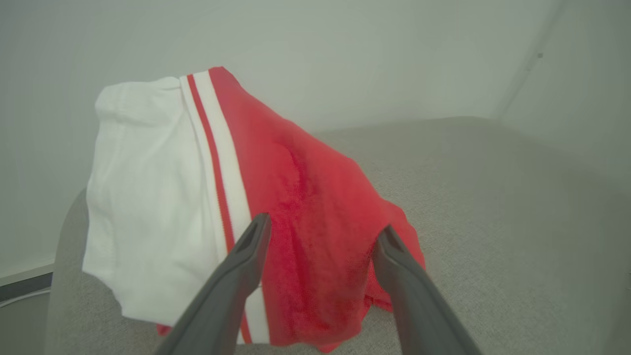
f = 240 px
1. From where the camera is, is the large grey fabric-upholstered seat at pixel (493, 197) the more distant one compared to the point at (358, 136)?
no
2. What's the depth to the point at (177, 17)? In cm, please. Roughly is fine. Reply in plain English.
From the lens, the point at (177, 17) is about 37 cm away.
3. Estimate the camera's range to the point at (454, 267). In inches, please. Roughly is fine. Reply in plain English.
The camera sees the point at (454, 267) at a depth of 9 in.
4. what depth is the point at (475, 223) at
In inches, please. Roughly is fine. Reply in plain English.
Seen from the camera, the point at (475, 223) lies at a depth of 11 in.
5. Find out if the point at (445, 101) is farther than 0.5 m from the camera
yes
